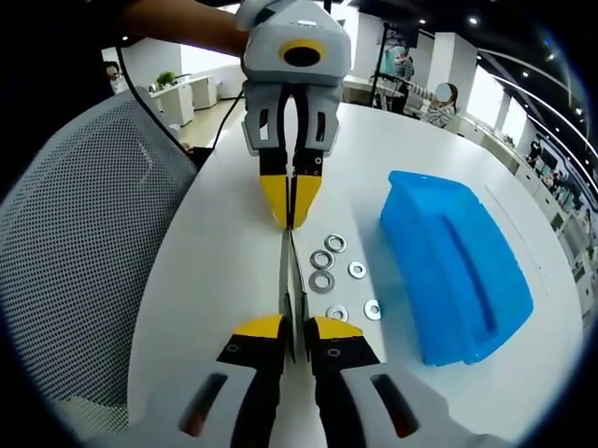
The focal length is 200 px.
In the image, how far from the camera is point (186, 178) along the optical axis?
224mm

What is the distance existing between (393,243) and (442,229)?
3.36 inches

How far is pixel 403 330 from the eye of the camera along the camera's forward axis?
11.8cm

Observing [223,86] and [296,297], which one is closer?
[296,297]

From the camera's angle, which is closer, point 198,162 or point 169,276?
point 169,276

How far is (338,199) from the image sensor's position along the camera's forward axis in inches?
8.34

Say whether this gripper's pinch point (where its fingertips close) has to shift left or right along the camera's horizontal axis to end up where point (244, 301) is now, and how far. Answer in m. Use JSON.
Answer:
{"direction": "left", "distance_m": 0.044}

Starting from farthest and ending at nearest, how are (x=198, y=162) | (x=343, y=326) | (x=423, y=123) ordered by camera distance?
(x=423, y=123), (x=198, y=162), (x=343, y=326)

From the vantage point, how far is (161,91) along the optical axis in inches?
78.51

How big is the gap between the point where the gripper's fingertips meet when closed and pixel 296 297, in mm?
17

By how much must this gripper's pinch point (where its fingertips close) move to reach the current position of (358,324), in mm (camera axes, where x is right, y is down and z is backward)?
(36, 6, 2)

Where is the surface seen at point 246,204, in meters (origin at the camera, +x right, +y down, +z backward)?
(-0.056, -0.024, -0.196)

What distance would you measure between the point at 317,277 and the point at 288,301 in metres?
0.029

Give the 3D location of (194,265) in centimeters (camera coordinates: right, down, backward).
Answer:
(-8.7, 3.1, -14.5)

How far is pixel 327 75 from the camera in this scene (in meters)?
0.114

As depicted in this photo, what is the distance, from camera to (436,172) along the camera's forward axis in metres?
0.293

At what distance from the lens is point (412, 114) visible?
1.628m

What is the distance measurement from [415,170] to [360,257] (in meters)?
0.223

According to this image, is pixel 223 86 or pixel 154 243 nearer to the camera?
pixel 154 243

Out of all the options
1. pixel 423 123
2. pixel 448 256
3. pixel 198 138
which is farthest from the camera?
pixel 198 138

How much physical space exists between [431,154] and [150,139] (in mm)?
511

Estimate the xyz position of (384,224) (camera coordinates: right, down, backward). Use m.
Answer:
(0.083, -0.004, -0.184)

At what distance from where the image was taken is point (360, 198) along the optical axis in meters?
0.216

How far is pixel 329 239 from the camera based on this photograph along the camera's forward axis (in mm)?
172

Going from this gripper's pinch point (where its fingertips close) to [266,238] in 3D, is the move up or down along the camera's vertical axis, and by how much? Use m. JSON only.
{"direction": "up", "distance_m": 0.053}

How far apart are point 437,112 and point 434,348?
228.4 cm

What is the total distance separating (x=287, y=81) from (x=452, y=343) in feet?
0.710
